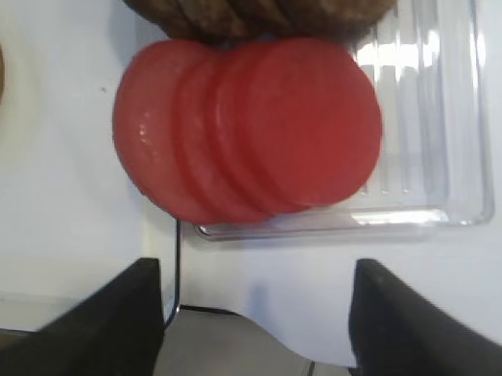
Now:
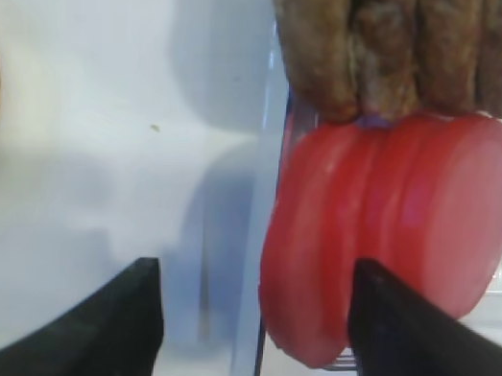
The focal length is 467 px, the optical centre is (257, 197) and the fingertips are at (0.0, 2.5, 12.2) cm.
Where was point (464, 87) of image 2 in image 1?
out of view
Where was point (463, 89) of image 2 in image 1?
[257, 0]
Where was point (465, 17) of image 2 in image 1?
out of view
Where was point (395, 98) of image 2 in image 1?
[201, 7]
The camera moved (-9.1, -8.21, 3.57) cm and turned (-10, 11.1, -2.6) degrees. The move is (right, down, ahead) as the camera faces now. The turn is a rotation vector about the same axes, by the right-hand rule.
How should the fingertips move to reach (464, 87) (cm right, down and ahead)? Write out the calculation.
Same point in image 1: out of view, so can't triangulate
Depth ≈ 13.7 cm
Right of the camera = (x − centre x) × depth / focal length = (464 − 257) × 13.7 / 467 = 6.1 cm
Down from the camera = (y − centre y) × depth / focal length = (87 − 197) × 13.7 / 467 = -3.2 cm
Offset = (right, down, depth) − fingertips = (6.1, -3.2, 13.7) − (0.0, 2.5, 12.2) = (6.1, -5.7, 1.5) cm
Between the fingers? no
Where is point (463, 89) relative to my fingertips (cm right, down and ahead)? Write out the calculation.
Same point in image 1: (257, 0)
Lens distortion: small
Without the rotation = (257, 0) rotated by (10, -11.1, 2.6) degrees = (173, -112)
Parallax in x = 173 − 463 = -290 px
Pixels from centre = 173 − 257 = -84 px
Depth = (focal length × move right − pixels from centre × move ahead) / parallax = (467 × (-9.1) − (-84) × 3.57) / (-290) = (-4249.7 − (-299.88)) / (-290) = -3949.82 / (-290) = 13.6 cm
Right of the camera = (x − centre x) × depth / focal length = (463 − 257) × 13.6 / 467 = 6.0 cm
Down from the camera = (y − centre y) × depth / focal length = (89 − 197) × 13.6 / 467 = -3.1 cm
Offset = (right, down, depth) − fingertips = (6.0, -3.1, 13.6) − (0.0, 2.5, 12.2) = (6.0, -5.6, 1.4) cm
Between the fingers? no
